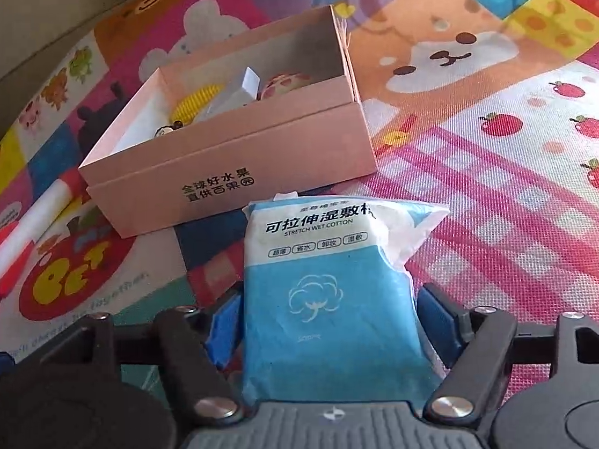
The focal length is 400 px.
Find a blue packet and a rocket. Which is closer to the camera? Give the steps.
Blue packet: pixel (332, 328), depth ~ 10.6 cm
Rocket: pixel (1, 258), depth ~ 27.4 cm
Compare the depths: 10.6 < 27.4
Closer to the camera: blue packet
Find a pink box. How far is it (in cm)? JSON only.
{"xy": [302, 139], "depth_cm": 23.4}
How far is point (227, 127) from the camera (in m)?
0.227
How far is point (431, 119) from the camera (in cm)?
28.3
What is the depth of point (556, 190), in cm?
19.2
